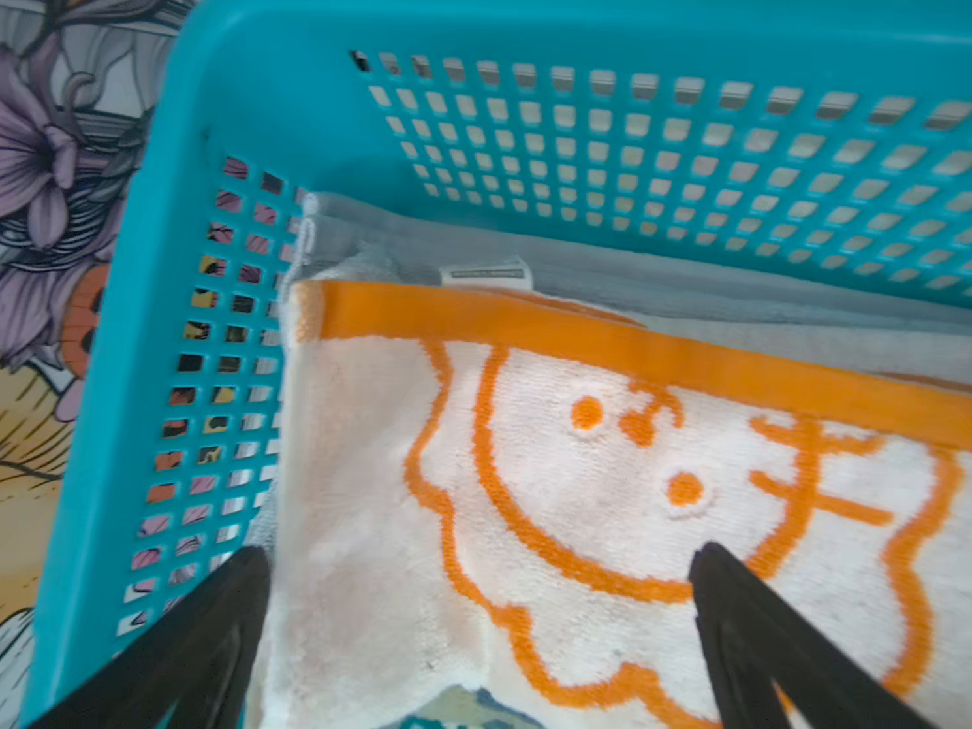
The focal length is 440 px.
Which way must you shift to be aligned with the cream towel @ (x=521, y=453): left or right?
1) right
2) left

1) right

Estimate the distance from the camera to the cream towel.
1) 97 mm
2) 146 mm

2) 146 mm

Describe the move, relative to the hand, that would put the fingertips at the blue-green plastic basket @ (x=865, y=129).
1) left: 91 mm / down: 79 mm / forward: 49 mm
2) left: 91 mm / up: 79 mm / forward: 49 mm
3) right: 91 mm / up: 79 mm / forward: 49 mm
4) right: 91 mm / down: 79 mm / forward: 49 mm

3) right: 91 mm / up: 79 mm / forward: 49 mm

